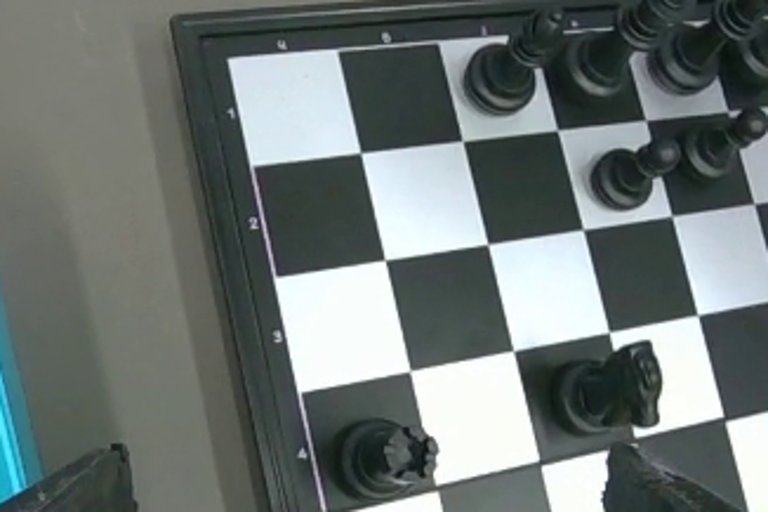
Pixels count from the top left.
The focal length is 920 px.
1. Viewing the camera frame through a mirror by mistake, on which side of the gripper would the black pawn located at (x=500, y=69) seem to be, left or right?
left
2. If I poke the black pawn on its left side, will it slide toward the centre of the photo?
no
